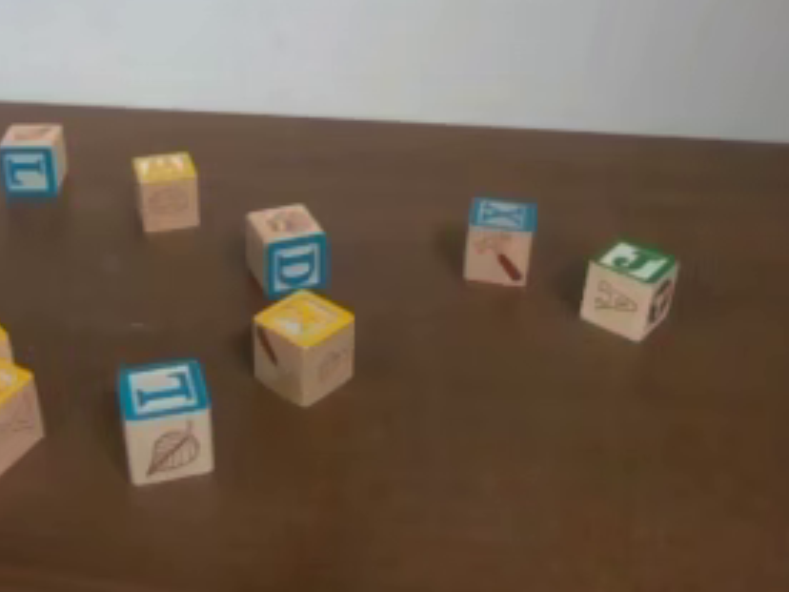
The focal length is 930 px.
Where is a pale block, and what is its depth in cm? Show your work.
Pixel: (167, 407)
Endpoints: (160, 365), (175, 479)
Apparent span = sqrt((175 - 160)**2 + (479 - 365)**2) = 115 px
True span ~ 4.1 cm
Distance = focal length * true span / apparent span = 930 * 4.1 / 115 = 33.2 cm
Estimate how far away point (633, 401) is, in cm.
37.6
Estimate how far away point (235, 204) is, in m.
0.52
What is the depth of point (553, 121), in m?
0.61
